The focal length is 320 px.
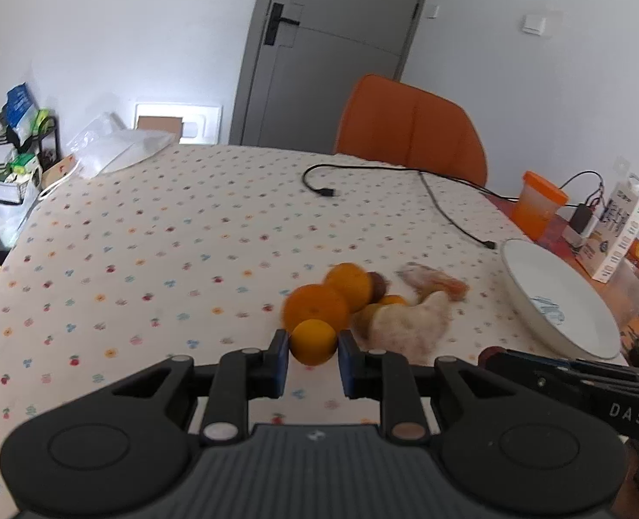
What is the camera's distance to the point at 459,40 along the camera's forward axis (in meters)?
1.153

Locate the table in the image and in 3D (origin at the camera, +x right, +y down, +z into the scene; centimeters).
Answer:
(147,254), at (-14.3, -0.4, 23.9)

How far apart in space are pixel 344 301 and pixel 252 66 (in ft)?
5.175

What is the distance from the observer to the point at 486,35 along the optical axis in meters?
0.999

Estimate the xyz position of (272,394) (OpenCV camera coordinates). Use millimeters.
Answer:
(-15, 43, 96)

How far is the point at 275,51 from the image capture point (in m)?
1.364

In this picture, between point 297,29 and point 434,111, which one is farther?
point 297,29

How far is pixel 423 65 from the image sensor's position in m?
1.425

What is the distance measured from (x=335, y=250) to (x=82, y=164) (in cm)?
31.6

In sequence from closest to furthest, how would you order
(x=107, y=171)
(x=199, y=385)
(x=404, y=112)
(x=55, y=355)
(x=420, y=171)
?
(x=199, y=385), (x=55, y=355), (x=107, y=171), (x=420, y=171), (x=404, y=112)

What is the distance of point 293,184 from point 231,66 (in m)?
1.363

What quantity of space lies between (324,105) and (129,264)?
165.6cm

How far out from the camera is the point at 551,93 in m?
0.786

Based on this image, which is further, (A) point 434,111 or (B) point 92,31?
(B) point 92,31

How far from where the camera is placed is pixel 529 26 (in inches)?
30.29

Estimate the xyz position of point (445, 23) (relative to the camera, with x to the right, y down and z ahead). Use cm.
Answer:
(64.5, -120.0, 120.7)

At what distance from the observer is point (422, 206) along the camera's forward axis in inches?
18.16

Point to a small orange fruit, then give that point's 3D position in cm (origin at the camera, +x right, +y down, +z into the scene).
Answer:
(314, 341), at (-0.2, 3.5, 13.4)

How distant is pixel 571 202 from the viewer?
0.783 metres
